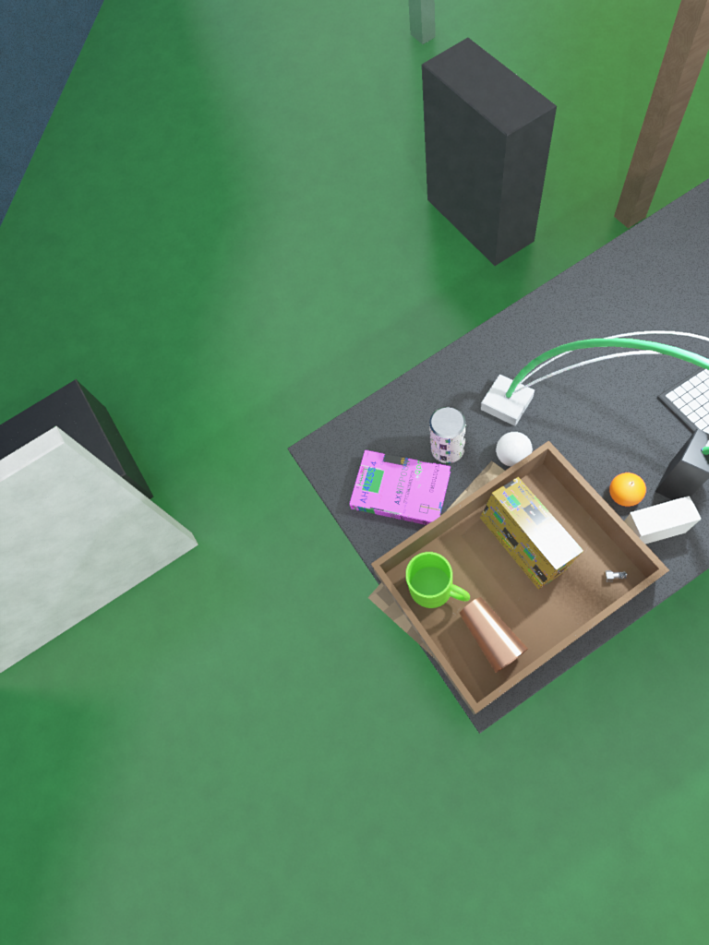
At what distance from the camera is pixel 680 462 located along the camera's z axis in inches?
41.18

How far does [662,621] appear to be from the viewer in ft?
6.34

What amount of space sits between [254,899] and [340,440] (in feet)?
4.60

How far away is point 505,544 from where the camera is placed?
3.769 feet

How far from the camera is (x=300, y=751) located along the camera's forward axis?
1934 millimetres

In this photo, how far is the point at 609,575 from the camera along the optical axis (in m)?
1.11

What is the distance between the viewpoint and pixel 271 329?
8.424ft

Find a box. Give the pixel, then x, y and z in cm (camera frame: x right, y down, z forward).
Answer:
(529, 532), at (29.6, 10.2, 106.5)

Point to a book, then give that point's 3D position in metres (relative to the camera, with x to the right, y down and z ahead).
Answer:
(400, 487), at (0.089, 0.030, 1.222)

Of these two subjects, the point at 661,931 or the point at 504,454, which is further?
the point at 661,931

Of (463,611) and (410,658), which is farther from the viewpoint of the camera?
(410,658)

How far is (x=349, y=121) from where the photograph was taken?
2974 millimetres

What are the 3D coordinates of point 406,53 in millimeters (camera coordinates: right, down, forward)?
(257, -2065, 3101)

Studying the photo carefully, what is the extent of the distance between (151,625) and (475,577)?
4.582ft

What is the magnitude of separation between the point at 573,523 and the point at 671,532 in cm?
16.4

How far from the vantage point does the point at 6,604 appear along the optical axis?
185.6cm

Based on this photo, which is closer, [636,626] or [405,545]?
[405,545]

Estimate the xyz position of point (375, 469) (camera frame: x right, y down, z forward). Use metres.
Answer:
(0.041, -0.006, 1.244)

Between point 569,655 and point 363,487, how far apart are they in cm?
47.8
